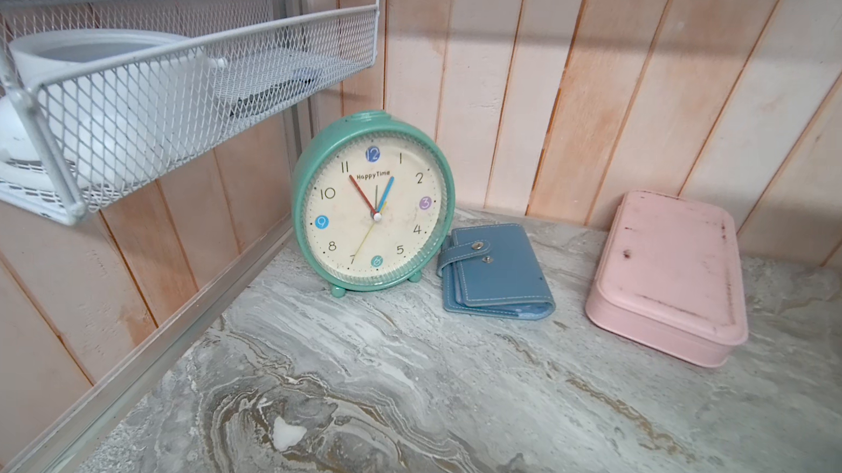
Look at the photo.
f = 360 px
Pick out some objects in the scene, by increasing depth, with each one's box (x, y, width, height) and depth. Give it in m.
1. dark teal object: [292, 110, 163, 187]; 0.237 m
2. pink box: [586, 191, 162, 176]; 0.267 m
3. green alarm clock: [292, 111, 163, 186]; 0.269 m
4. blue leather wallet: [437, 224, 118, 96]; 0.299 m

